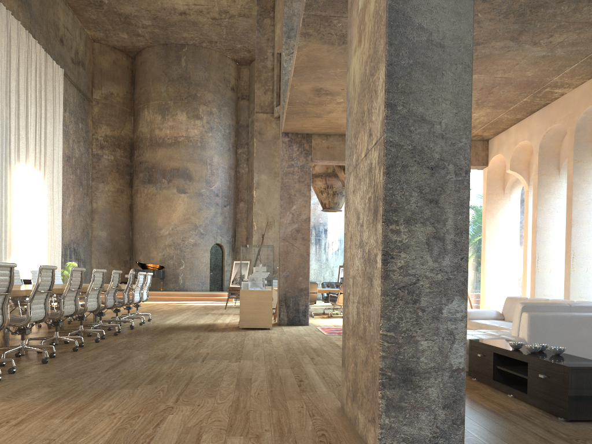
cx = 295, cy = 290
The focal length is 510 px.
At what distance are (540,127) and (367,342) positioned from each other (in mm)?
7466

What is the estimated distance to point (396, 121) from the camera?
2.51 m

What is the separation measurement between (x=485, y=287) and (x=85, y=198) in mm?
18062

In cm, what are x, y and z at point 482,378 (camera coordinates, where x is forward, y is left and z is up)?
(457, -168, -79)

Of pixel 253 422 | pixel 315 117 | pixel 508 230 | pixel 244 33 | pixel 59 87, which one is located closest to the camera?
pixel 253 422

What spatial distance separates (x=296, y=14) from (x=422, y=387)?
964 cm

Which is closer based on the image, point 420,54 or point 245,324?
point 420,54

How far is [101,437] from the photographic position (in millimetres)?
2854

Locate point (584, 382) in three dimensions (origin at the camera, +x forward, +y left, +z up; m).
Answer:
(3.32, -1.88, -0.60)

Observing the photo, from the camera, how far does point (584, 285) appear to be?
7682mm

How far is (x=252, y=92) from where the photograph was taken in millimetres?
24761

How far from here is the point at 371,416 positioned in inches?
106

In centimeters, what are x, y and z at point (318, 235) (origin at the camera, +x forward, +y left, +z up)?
(2384, -107, 259)

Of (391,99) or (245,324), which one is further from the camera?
(245,324)

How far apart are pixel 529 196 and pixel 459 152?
26.2ft

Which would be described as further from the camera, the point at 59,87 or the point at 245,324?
the point at 59,87

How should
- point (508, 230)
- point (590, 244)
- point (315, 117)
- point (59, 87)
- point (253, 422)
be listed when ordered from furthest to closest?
point (59, 87) → point (508, 230) → point (315, 117) → point (590, 244) → point (253, 422)

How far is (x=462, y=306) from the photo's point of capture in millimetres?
2558

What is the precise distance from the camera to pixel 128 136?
2443cm

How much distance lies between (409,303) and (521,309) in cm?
312

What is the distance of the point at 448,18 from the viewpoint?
99.3 inches

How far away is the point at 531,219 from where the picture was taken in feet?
31.5

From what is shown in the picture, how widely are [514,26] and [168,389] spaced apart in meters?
5.48
